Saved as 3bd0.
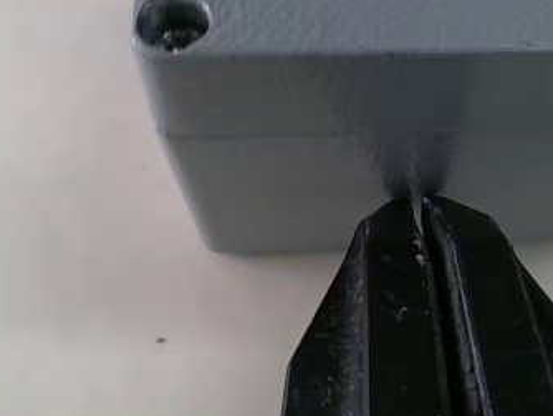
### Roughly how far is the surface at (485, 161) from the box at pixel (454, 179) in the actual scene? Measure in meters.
Close to 0.005 m.

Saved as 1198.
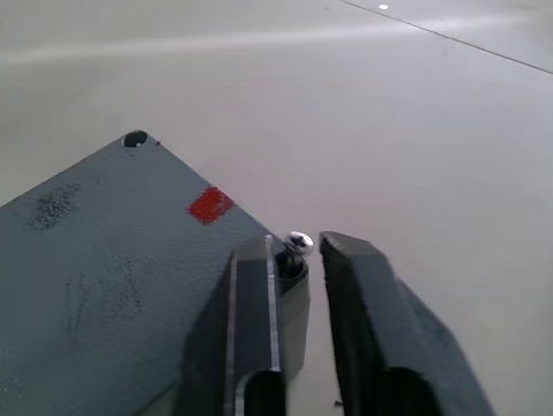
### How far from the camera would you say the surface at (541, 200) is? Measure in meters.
Around 0.175 m.

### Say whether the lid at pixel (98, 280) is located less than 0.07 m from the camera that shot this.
No

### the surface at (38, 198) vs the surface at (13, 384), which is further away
The surface at (38, 198) is further.

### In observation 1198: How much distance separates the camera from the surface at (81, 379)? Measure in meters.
I'd estimate 0.086 m.

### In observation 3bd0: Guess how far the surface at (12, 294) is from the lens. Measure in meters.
That's 0.120 m.

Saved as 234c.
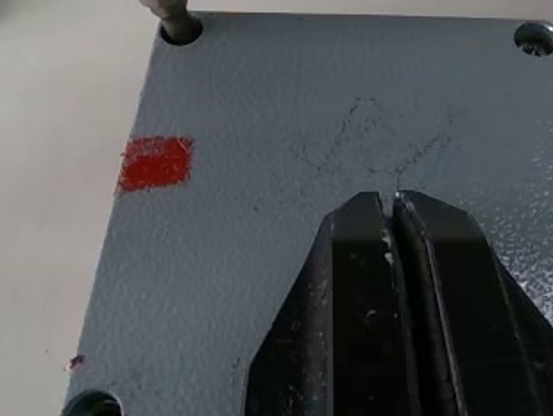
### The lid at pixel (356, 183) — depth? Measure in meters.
Looks like 0.104 m.

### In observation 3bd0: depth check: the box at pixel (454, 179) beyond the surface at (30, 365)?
No

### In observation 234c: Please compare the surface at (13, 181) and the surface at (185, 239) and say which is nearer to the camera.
The closer one is the surface at (185, 239).

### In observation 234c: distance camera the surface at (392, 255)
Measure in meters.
Approximately 0.087 m.

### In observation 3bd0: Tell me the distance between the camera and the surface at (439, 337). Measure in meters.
The depth is 0.066 m.

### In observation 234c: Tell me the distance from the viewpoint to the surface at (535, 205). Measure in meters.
Looks like 0.102 m.

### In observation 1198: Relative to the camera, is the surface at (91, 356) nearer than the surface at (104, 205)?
Yes

